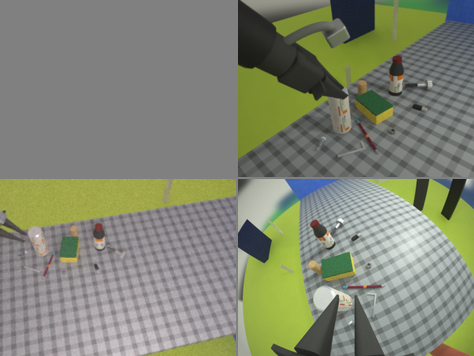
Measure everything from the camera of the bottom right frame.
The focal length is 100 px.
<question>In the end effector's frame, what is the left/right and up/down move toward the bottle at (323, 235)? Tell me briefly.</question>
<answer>About 3.8 inches left and 3.9 inches up.</answer>
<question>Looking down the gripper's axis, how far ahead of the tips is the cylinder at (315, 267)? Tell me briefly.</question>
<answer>About 7.0 inches along the axis.</answer>
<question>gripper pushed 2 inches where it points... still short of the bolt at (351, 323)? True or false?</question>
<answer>true</answer>
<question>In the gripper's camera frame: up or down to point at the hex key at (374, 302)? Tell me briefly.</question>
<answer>Down from the camera's view.</answer>
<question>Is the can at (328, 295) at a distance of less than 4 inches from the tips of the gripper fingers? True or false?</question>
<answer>true</answer>
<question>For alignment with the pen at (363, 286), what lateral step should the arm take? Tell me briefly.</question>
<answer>For the pen at (363, 286): 1.5 inches right.</answer>
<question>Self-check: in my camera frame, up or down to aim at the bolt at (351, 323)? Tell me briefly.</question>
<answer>Down in the wrist-cam view.</answer>
